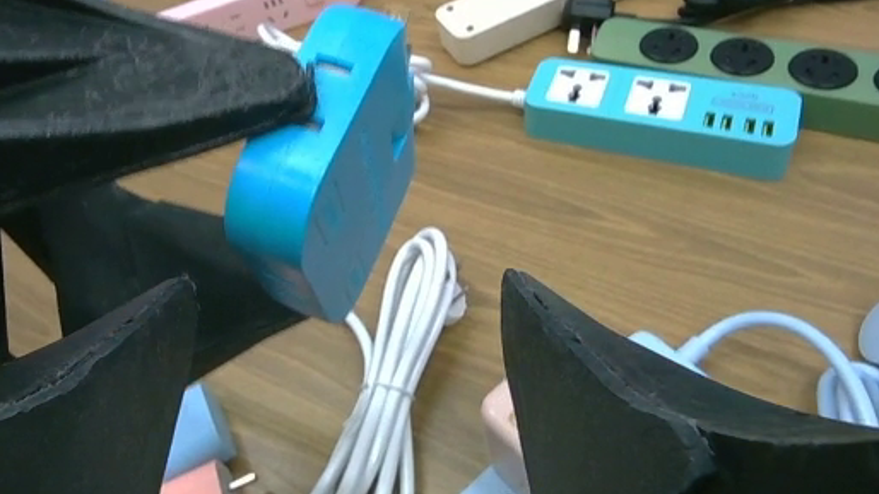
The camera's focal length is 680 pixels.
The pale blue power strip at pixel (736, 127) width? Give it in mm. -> 56
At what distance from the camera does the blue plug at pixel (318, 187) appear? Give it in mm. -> 119
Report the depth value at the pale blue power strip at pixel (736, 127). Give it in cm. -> 39.3
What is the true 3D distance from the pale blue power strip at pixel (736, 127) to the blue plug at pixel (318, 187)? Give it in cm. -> 35.7
